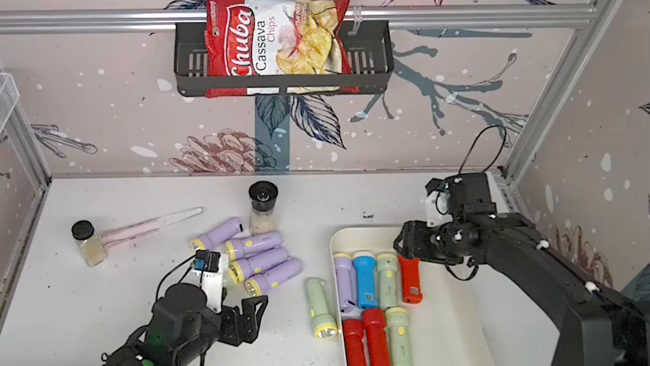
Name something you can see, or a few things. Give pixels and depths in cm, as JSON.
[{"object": "green flashlight near tray", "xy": [321, 306], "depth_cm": 96.5}, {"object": "red flashlight", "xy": [375, 318], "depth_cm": 94.4}, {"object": "red flashlight upright", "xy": [353, 331], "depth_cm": 91.8}, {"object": "small glass spice bottle", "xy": [83, 231], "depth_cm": 98.5}, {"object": "black-top pepper grinder", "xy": [263, 194], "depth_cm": 103.8}, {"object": "red cassava chips bag", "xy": [245, 34], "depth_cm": 88.6}]
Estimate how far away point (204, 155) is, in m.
1.238
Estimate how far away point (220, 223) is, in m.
1.115
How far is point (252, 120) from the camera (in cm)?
116.7
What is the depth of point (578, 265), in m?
1.029
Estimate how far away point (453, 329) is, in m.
0.959
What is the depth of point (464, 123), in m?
1.177
